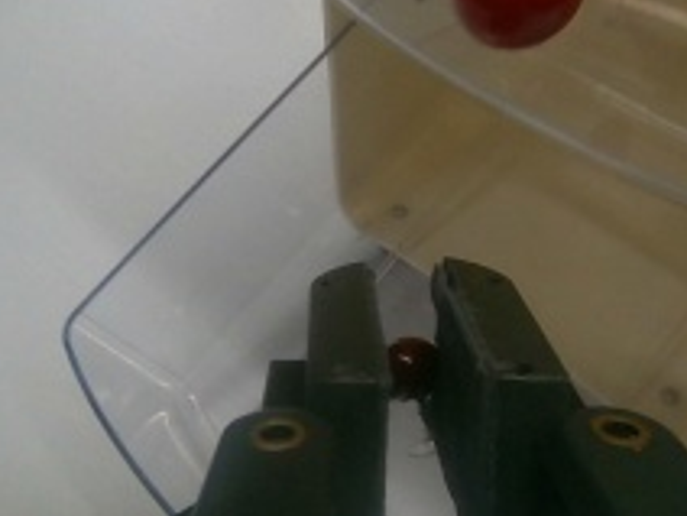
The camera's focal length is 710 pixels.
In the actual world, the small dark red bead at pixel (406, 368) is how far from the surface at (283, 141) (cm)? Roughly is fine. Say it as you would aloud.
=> eighteen centimetres
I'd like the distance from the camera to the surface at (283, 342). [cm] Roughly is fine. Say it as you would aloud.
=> twenty-two centimetres
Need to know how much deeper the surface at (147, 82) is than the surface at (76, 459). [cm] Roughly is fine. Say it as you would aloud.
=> nine centimetres
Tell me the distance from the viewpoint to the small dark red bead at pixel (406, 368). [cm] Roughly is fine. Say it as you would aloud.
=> ten centimetres
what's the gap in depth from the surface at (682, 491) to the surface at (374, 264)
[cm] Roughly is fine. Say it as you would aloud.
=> seventeen centimetres
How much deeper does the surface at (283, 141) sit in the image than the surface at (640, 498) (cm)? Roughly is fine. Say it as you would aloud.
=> twenty-one centimetres
